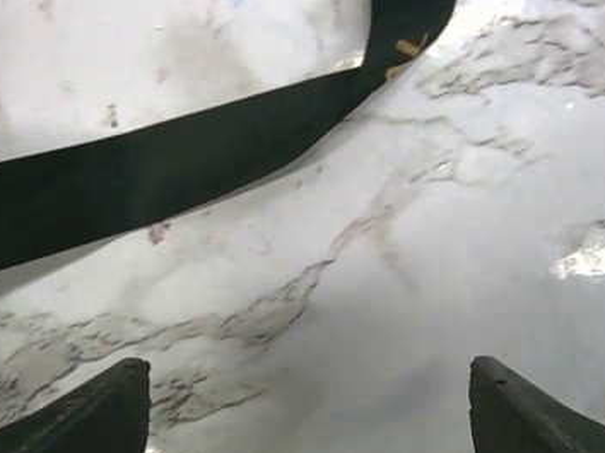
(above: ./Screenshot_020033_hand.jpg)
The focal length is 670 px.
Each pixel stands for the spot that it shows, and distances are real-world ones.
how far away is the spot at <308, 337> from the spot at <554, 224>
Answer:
2.9 inches
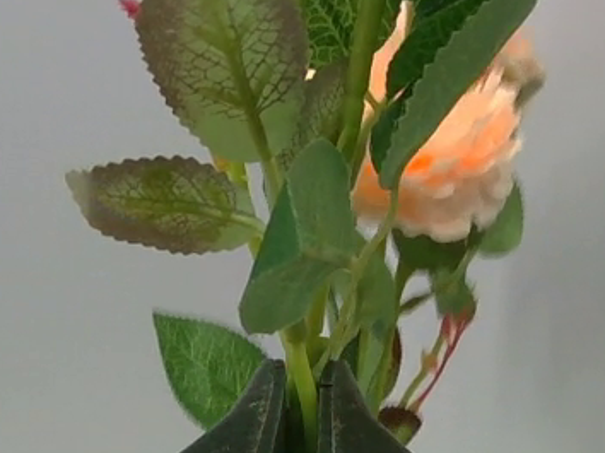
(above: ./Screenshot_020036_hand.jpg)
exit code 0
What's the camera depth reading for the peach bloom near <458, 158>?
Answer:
7.2 inches
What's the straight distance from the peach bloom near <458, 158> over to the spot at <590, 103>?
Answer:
6.9 inches
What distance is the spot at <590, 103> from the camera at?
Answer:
12.8 inches
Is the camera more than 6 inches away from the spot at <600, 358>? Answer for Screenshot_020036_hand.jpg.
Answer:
Yes
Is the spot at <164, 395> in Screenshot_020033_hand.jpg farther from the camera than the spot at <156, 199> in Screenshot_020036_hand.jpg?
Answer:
Yes
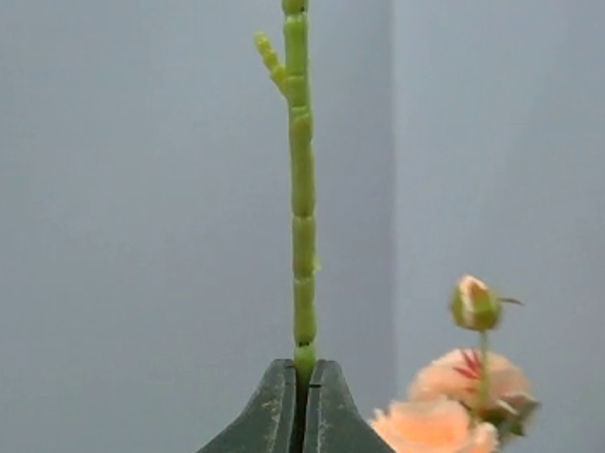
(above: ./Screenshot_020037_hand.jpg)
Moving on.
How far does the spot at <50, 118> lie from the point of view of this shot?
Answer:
22.5 inches
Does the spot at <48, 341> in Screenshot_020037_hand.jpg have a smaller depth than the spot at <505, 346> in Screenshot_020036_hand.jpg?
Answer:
No
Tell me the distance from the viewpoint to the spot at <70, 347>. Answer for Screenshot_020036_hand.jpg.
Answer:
18.9 inches
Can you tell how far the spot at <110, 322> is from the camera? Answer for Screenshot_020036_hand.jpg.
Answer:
19.2 inches
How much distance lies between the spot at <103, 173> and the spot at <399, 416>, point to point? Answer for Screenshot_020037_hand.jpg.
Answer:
14.1 inches
